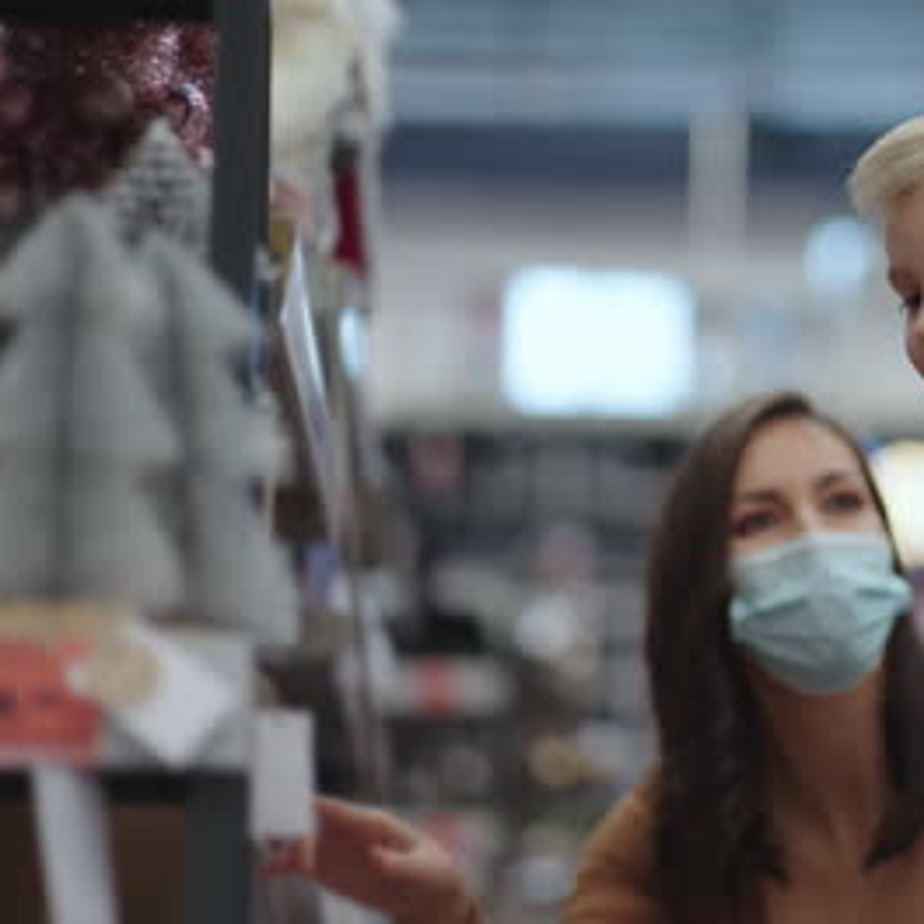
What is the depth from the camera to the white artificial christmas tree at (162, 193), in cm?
182.8
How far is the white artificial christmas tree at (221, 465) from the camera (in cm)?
159.6
